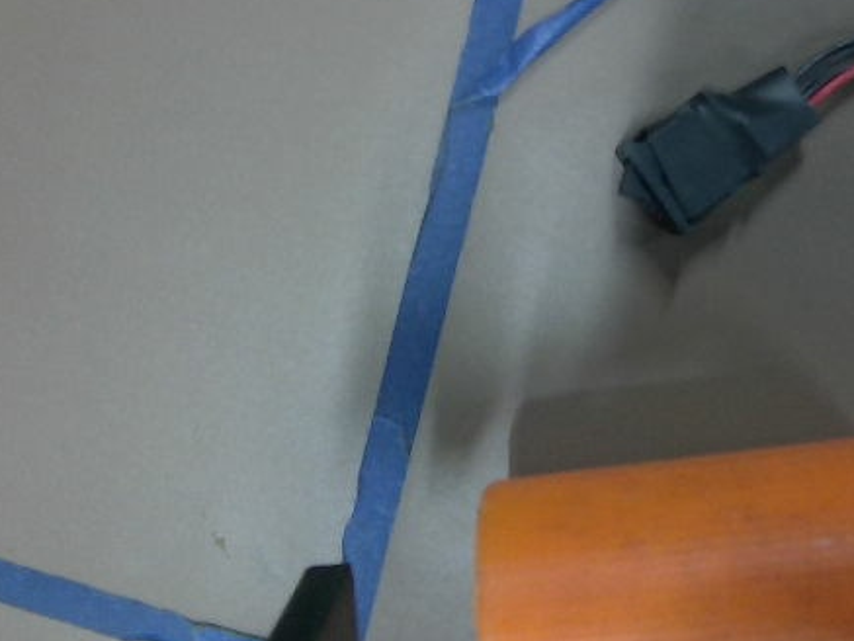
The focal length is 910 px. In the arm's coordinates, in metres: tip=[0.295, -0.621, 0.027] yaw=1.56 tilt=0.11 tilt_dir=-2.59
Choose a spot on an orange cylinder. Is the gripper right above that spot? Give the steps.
Orange cylinder: at (706, 593)
Where the gripper would land: (624, 580)
Error right in the picture ≈ 0.013 m
Error up in the picture ≈ 0.002 m
Picture right, in the arm's axes = (cos(yaw), sin(yaw)) = (cos(1.56), sin(1.56)) = (0.011, 1.000)
Picture up, in the arm's axes = (-sin(yaw), cos(yaw)) = (-1.000, 0.011)
Move = error right × picture right + error up × picture up = 0.013 × (0.011, 1.000) + 0.002 × (-1.000, 0.011) = (-0.002, 0.013) m
Goal = tip + move = (0.295, -0.621) + (-0.002, 0.013) = (0.293, -0.608) m
Distance to move = √((-0.002)² + 0.013²) = 0.013 m
Lined up (within 0.02 m)? 0.013 < 0.02, so yes
